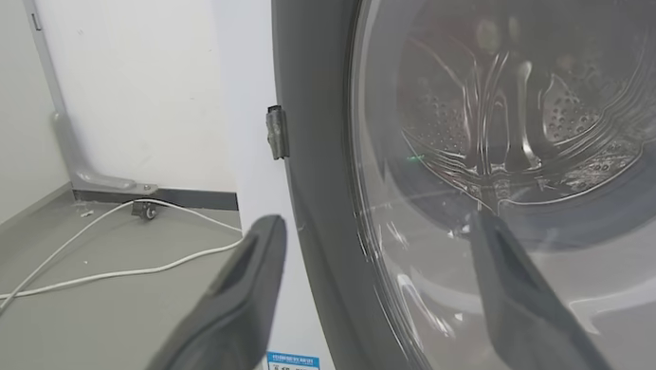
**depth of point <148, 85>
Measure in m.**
1.136 m or so.

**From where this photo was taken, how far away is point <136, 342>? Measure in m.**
I'd estimate 0.840 m.

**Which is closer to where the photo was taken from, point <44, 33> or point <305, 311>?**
It's point <305, 311>.

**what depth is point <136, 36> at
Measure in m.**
1.087 m or so.

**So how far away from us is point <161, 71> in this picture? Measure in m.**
About 1.111 m from the camera.

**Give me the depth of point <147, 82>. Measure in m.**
1.132 m from the camera.

